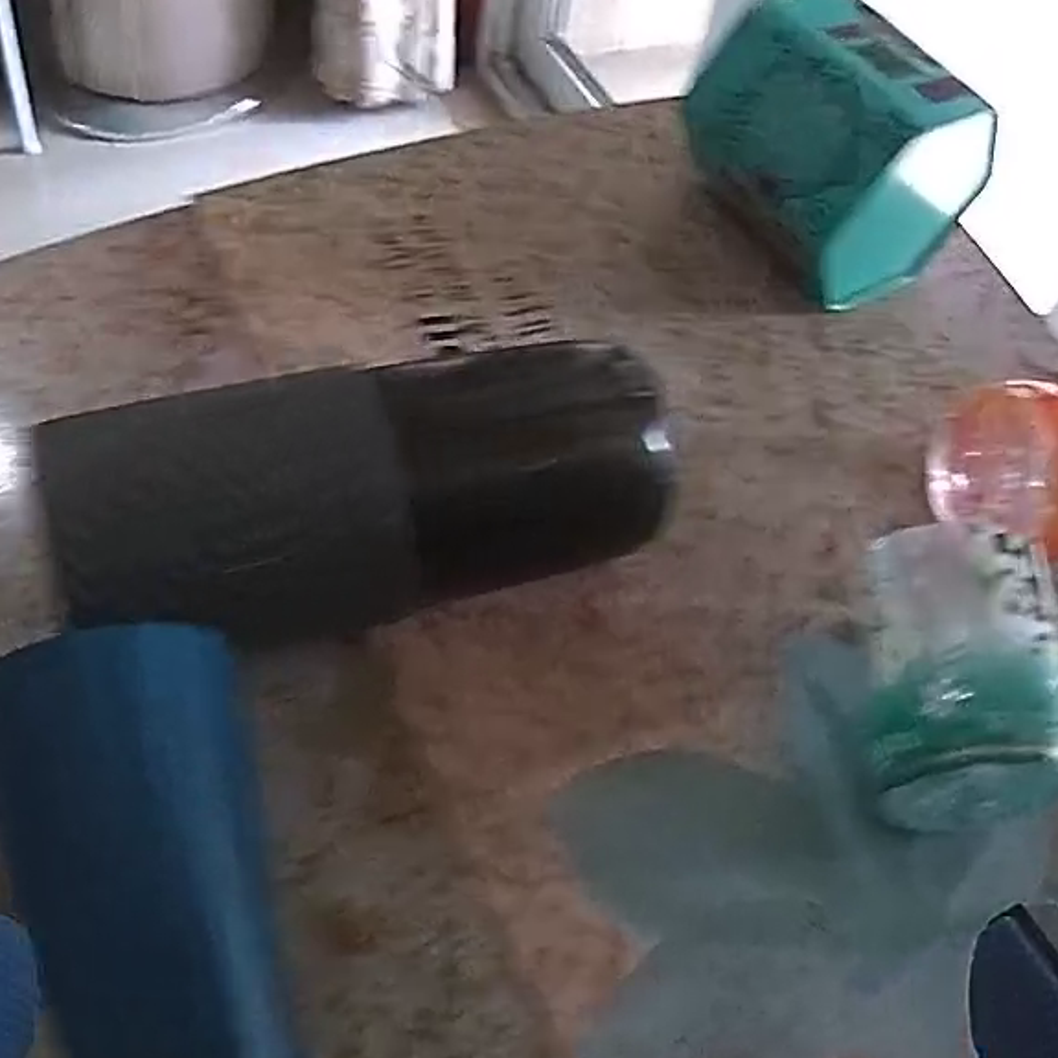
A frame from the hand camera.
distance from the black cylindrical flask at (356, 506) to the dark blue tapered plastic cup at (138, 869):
0.106 m
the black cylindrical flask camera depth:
0.286 m
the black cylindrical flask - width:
0.071 m
